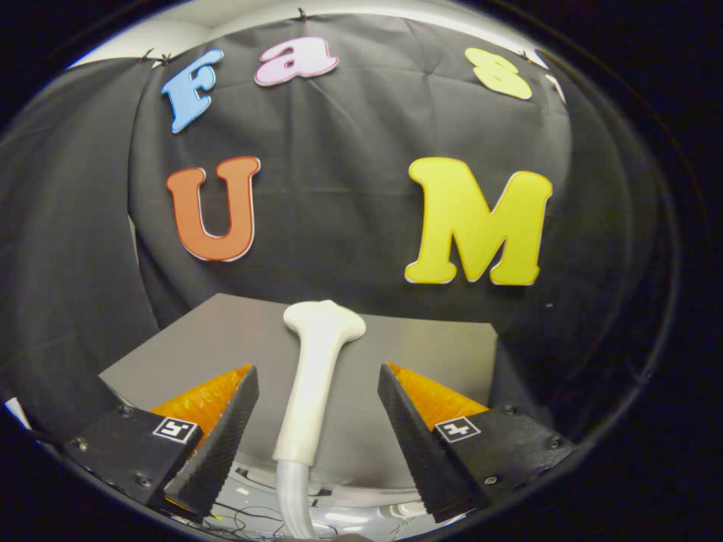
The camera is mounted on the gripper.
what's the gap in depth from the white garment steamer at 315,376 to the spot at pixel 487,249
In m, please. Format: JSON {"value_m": 0.282}
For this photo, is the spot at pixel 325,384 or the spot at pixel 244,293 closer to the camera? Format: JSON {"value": "spot at pixel 325,384"}
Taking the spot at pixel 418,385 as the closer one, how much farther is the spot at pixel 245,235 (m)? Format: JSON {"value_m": 0.405}
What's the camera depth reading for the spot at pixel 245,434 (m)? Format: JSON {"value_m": 0.138}
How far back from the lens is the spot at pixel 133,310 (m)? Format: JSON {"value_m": 0.480}
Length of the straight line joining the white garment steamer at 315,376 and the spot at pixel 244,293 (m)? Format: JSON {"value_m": 0.470}
